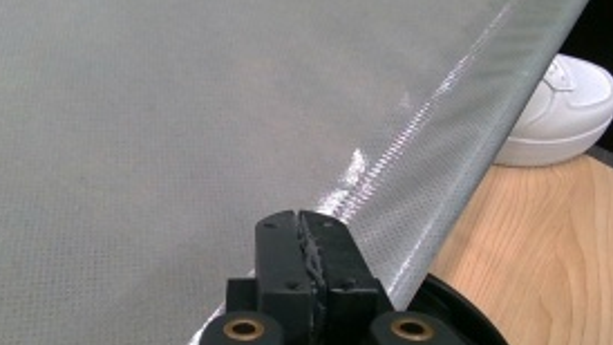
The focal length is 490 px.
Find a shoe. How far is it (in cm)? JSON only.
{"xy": [567, 117], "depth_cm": 41.0}
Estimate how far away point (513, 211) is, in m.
0.408
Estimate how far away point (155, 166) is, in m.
0.132
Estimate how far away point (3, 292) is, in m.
0.107
